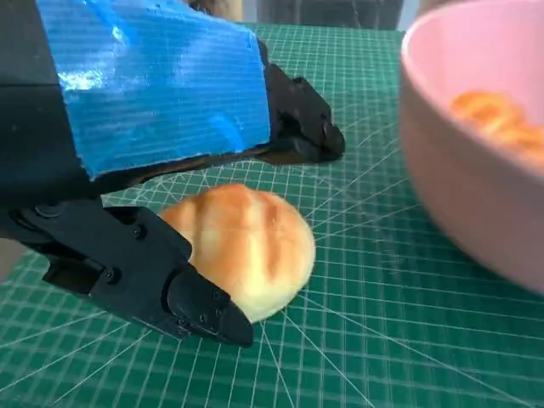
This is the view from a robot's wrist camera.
What depth would a depth sensor at the camera report for the surface at 242,355, in cm?
=> 15.5
Please tell me the depth of the surface at 289,75 as seen from the camera. [cm]
=> 32.4
Tell me the distance between the camera and the surface at 280,184. [cm]
=> 22.7
Say the depth of the surface at 435,149. [cm]
=> 12.9
